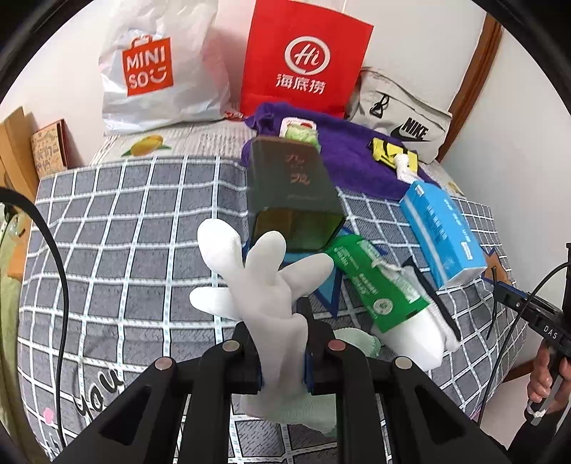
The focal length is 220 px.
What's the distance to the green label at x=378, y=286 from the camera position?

The green label at x=378, y=286 sits about 7.3 inches away.

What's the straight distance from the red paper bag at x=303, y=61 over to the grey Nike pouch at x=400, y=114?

Looks like 10.0 inches.

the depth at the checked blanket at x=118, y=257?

It's roughly 6.8 inches from the lens.

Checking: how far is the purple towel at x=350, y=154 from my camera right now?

Maybe 14.4 inches.

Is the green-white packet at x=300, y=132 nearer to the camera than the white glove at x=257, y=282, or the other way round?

Looks like the white glove.

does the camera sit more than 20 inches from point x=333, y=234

No.

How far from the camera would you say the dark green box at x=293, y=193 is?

Roughly 7.1 inches.

